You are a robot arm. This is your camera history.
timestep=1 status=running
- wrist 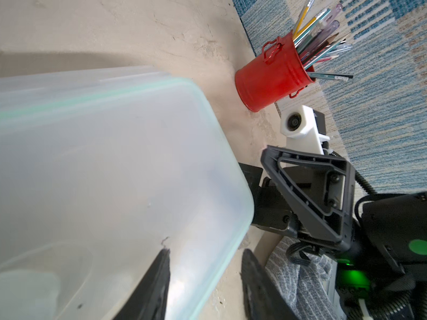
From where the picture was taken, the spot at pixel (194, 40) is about 11.2 in away.
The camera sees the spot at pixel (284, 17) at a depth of 17.4 in.
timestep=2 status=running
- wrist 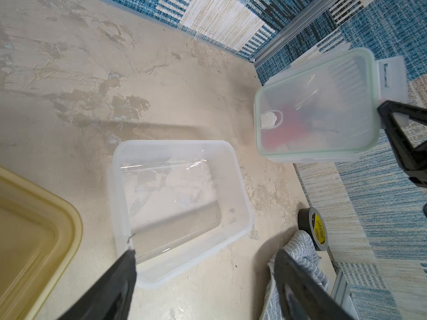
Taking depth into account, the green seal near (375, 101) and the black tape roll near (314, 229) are 14.5 in apart.
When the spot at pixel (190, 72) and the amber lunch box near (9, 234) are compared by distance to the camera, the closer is the amber lunch box near (9, 234).
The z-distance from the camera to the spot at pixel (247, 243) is 13.6 in.
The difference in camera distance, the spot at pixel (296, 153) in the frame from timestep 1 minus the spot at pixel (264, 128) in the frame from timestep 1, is -8.9 in.
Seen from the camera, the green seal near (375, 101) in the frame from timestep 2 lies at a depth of 9.9 in.
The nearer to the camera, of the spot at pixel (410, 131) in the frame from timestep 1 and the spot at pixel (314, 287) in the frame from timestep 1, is the spot at pixel (314, 287) in the frame from timestep 1.
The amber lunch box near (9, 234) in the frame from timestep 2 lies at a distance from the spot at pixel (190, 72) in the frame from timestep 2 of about 14.3 in.
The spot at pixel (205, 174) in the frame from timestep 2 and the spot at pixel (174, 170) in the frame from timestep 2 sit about 2.5 in from each other.
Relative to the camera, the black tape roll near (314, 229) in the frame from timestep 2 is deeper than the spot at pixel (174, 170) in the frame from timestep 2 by 8.9 in.
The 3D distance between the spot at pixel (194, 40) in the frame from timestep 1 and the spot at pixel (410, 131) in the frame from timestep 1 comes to 18.6 in.
